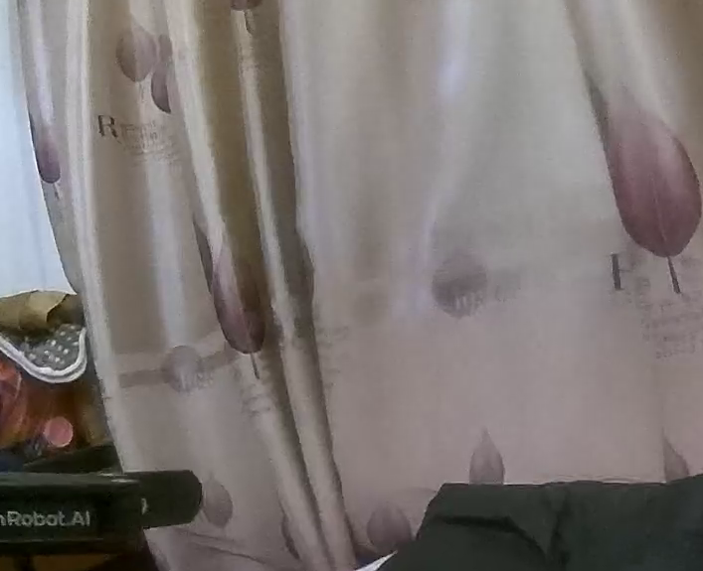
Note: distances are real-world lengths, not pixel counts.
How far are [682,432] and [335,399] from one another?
42.2 cm

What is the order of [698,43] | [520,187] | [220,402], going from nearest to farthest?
[698,43], [520,187], [220,402]

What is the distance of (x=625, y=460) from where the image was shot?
0.699 m

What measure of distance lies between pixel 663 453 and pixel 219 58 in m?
0.780

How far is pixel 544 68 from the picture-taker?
2.308ft

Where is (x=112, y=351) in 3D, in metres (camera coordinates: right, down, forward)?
(-0.387, 0.093, 1.164)

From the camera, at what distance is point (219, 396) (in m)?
1.104

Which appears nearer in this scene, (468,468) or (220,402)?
(468,468)

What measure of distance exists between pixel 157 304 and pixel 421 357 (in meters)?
0.541

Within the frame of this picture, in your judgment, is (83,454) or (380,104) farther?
(83,454)

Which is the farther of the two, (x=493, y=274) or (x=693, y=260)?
(x=493, y=274)

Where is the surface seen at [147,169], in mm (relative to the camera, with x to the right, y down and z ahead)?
(-339, -200, 1200)

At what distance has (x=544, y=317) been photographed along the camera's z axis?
0.754 metres

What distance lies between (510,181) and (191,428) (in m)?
0.670

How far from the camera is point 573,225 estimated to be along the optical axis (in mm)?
720

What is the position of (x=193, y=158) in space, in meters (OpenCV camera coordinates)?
(-0.223, -0.182, 1.024)

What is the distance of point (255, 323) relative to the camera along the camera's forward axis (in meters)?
0.976

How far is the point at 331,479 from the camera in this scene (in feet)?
3.002

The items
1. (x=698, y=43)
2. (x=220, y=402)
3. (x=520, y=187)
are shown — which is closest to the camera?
(x=698, y=43)

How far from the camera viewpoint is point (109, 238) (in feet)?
3.943

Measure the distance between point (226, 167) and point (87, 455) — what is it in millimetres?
503

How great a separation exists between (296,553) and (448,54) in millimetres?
713

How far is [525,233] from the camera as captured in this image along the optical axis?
75.5 cm
